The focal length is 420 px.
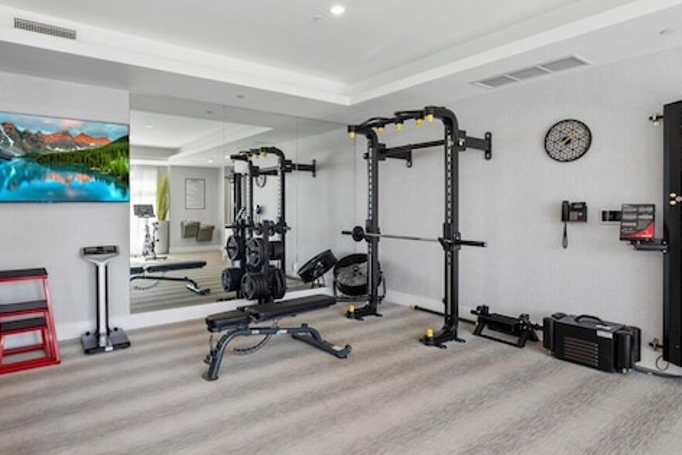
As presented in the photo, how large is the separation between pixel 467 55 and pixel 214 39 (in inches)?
93.9

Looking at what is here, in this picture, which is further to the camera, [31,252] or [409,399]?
[31,252]

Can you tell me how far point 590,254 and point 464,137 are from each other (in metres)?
1.61

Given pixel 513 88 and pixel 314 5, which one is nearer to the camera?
pixel 314 5

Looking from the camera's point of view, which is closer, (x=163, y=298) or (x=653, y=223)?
(x=653, y=223)

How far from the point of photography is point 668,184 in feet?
11.6

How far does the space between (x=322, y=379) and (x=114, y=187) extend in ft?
9.53

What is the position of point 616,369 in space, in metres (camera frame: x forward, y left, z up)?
(3.64, -2.20, -1.14)

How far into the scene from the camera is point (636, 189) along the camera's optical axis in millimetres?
3808

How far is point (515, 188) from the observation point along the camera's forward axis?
466 cm

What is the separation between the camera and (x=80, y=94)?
4.04 m

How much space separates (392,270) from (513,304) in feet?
5.86

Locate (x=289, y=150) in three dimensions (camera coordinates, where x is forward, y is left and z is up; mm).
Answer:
(6002, 758, 1106)

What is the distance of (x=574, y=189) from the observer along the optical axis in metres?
4.19

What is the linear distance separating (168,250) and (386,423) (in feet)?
11.3

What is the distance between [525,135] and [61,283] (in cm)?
495

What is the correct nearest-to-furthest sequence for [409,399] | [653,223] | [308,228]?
[409,399] < [653,223] < [308,228]

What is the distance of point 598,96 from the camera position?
3976mm

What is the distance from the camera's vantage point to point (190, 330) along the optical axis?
4.48 meters

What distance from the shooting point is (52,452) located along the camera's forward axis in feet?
7.23

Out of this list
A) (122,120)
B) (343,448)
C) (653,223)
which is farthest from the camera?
(122,120)

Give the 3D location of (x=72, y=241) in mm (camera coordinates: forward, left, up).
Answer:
(4064, 2711, -146)

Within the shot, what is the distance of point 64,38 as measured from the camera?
10.6ft
